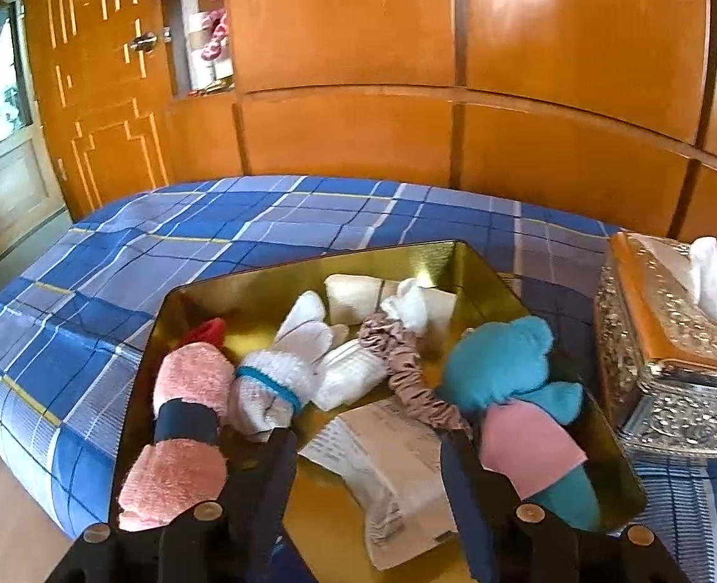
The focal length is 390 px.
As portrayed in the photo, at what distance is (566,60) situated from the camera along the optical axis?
40.9 cm

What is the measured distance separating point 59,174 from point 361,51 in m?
1.75

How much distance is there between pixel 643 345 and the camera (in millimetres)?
179

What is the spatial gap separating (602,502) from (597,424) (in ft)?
0.15

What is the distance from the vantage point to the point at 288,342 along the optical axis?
0.26 m

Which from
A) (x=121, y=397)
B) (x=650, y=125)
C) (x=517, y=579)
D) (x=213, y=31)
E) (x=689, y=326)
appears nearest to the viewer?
(x=517, y=579)

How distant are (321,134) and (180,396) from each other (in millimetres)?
528

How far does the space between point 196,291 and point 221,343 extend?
0.179ft

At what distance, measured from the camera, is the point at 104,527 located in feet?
0.19

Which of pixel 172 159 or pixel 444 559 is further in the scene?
pixel 172 159

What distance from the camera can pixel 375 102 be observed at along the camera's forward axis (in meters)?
0.55

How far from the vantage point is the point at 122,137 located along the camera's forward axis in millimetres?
1200

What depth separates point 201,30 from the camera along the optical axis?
82.4cm

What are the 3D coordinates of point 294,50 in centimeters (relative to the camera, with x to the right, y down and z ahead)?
(-10.5, -39.7, 53.5)

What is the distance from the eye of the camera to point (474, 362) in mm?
219

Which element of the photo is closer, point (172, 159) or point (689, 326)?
point (689, 326)

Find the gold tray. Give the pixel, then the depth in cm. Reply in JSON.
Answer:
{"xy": [471, 269], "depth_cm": 33.7}

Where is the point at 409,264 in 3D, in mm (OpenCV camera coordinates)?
(46, -25, 351)
